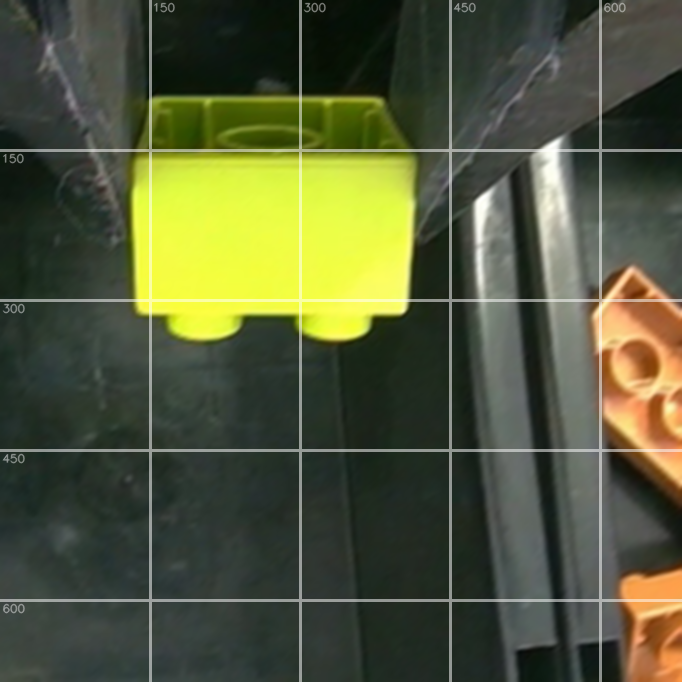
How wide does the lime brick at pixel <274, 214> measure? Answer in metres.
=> Around 0.034 meters.
